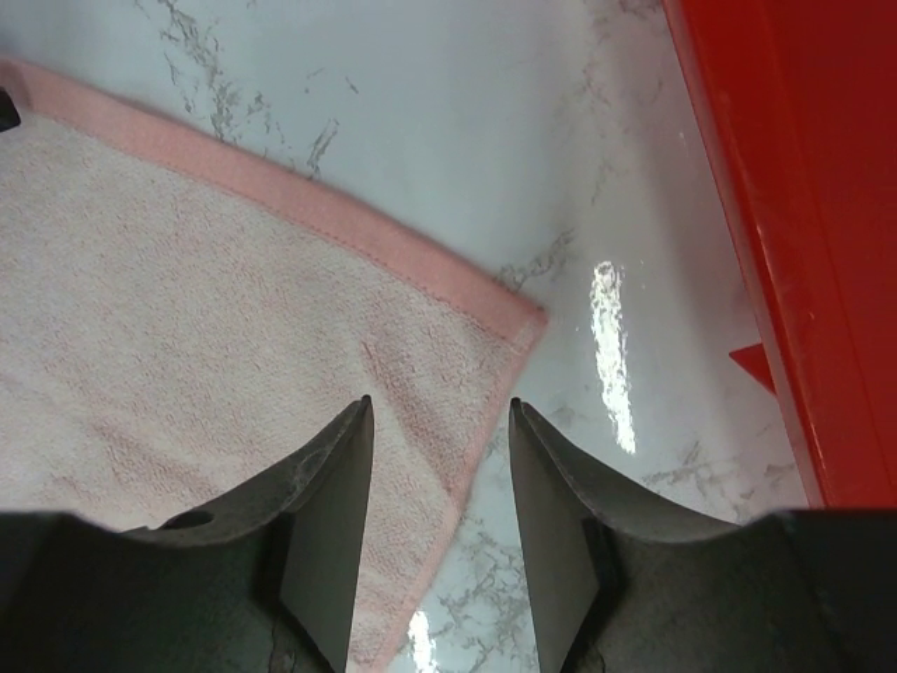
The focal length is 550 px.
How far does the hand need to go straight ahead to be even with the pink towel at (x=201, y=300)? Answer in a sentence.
Along where the gripper points, the separation between its tips and the pink towel at (x=201, y=300) is 7.3 centimeters.

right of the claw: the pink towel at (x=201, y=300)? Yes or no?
no

